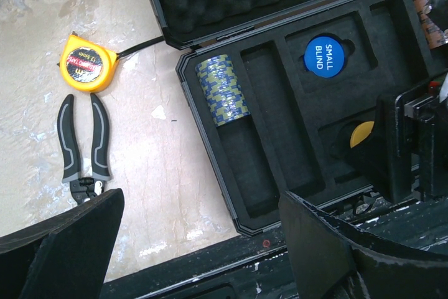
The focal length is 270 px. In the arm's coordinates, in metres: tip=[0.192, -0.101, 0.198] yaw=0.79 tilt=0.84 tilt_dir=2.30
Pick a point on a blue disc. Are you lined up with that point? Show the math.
Blue disc: at (325, 53)
Spot straight below the gripper: (196, 170)
Offset right in the picture ≈ 0.148 m
Offset up in the picture ≈ 0.139 m
Picture right, in the arm's axes = (cos(yaw), sin(yaw)) = (cos(0.79), sin(0.79)) = (0.704, 0.710)
Picture up, in the arm's axes = (-sin(yaw), cos(yaw)) = (-0.710, 0.704)
Move = offset right * picture right + offset up * picture up = 0.148 * (0.704, 0.710) + 0.139 * (-0.710, 0.704) = (0.006, 0.203) m
New position = tip + move = (0.192, -0.101) + (0.006, 0.203) = (0.198, 0.102) m
Length of the move = sqrt(0.006^2 + 0.203^2) = 0.203 m
Lined up (within 0.02 m)? 0.203 >= 0.02, so no
